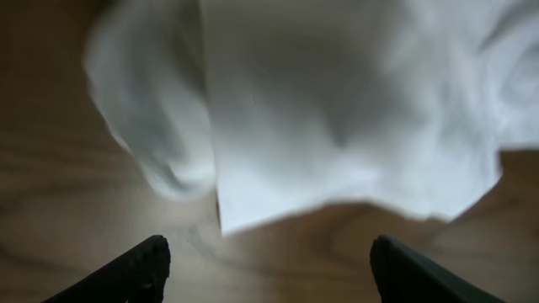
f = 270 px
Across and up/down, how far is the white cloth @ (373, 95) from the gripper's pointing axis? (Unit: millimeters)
right 67 millimeters, then up 27 millimeters
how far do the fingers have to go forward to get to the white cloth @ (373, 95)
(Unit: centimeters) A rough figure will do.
11 centimeters
